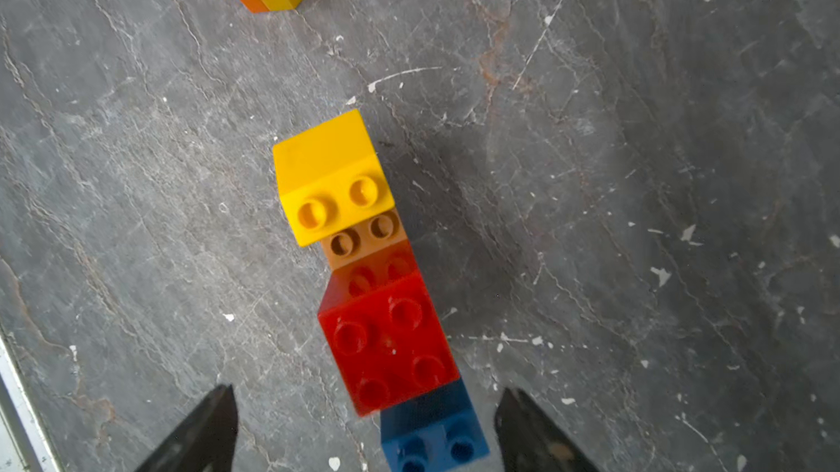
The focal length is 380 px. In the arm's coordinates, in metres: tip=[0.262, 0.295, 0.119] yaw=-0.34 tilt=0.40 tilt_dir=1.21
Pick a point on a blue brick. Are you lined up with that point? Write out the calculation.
Blue brick: at (431, 430)
Where the gripper would land: (374, 383)
Gap right in the picture: about 0.018 m
Gap up in the picture: about -0.018 m
Picture right, in the arm's axes = (cos(yaw), sin(yaw)) = (cos(-0.34), sin(-0.34)) = (0.943, -0.333)
Picture up, in the arm's axes = (-sin(yaw), cos(yaw)) = (0.333, 0.943)
Move = gap right * picture right + gap up * picture up = 0.018 * (0.943, -0.333) + (-0.018) * (0.333, 0.943) = (0.011, -0.023) m
Goal = tip + move = (0.262, 0.295) + (0.011, -0.023) = (0.273, 0.272) m
Length of the move = sqrt(0.011^2 + (-0.023)^2) = 0.025 m
Lined up (within 0.02 m)? 0.025 >= 0.02, so no
